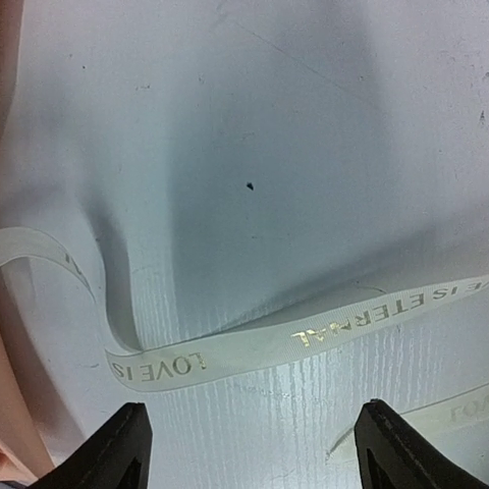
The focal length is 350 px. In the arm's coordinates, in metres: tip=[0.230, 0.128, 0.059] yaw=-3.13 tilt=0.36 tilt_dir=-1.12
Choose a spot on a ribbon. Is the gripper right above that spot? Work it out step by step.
Ribbon: at (341, 331)
Spot straight below the gripper: (279, 335)
Error right in the image ≈ 0.028 m
Error up in the image ≈ 0.004 m
Image right, in the arm's axes = (cos(yaw), sin(yaw)) = (cos(-3.13), sin(-3.13)) = (-1.000, -0.012)
Image up, in the arm's axes = (-sin(yaw), cos(yaw)) = (0.012, -1.000)
Move = error right * image right + error up * image up = 0.028 * (-1.000, -0.012) + 0.004 * (0.012, -1.000) = (-0.028, -0.004) m
Target = tip + move = (0.230, 0.128) + (-0.028, -0.004) = (0.202, 0.124) m
Length of the move = sqrt((-0.028)^2 + (-0.004)^2) = 0.028 m
Lined up (within 0.02 m)? 0.028 >= 0.02, so no
